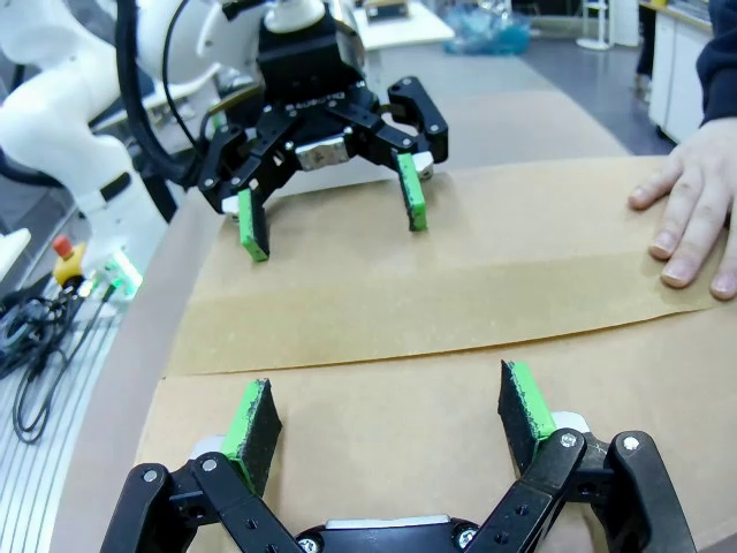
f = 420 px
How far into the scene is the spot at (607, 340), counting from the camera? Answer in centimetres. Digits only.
14.8
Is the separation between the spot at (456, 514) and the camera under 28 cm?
Yep.
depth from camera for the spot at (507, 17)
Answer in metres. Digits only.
3.040
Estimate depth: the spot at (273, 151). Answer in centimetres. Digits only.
24.4
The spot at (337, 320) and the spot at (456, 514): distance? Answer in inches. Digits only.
4.1
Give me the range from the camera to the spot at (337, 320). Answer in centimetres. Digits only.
19.1
